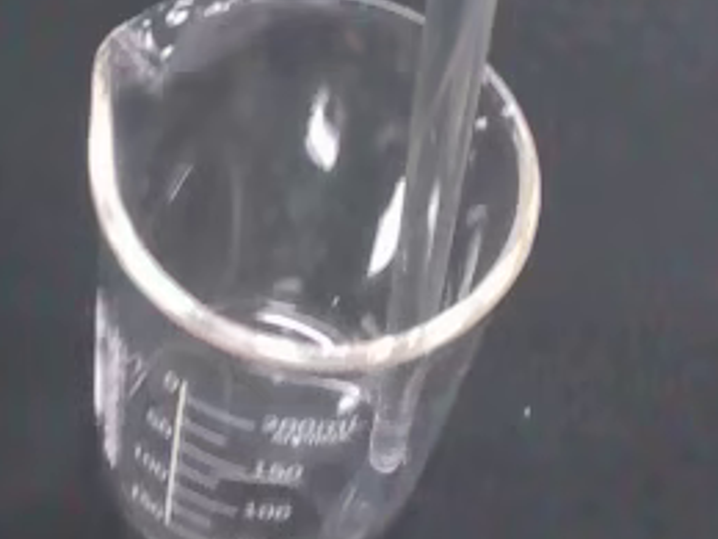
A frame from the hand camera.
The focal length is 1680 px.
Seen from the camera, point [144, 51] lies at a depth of 26.6 cm.
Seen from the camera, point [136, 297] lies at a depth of 24.6 cm.
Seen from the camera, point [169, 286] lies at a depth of 23.9 cm.
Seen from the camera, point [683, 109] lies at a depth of 39.1 cm.
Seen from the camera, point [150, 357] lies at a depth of 25.9 cm.
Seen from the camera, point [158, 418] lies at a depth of 27.3 cm.
